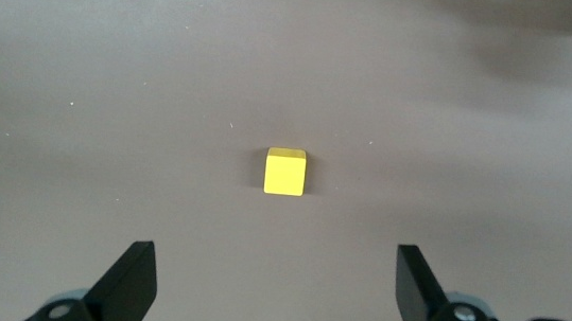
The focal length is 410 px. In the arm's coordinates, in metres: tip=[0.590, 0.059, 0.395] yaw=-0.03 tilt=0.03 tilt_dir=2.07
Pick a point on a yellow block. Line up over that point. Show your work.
Yellow block: at (284, 172)
Where the gripper would land: (301, 123)
Offset right in the picture: about -0.020 m
Offset up in the picture: about -0.057 m
Picture right, in the arm's axes = (cos(yaw), sin(yaw)) = (cos(-0.03), sin(-0.03)) = (1.000, -0.030)
Picture up, in the arm's axes = (-sin(yaw), cos(yaw)) = (0.030, 1.000)
Move = offset right * picture right + offset up * picture up = -0.020 * (1.000, -0.030) + (-0.057) * (0.030, 1.000) = (-0.022, -0.056) m
New position = tip + move = (0.590, 0.059) + (-0.022, -0.056) = (0.568, 0.003) m
Length of the move = sqrt((-0.022)^2 + (-0.056)^2) = 0.060 m
Lined up already (within 0.02 m)? 0.060 >= 0.02, so no
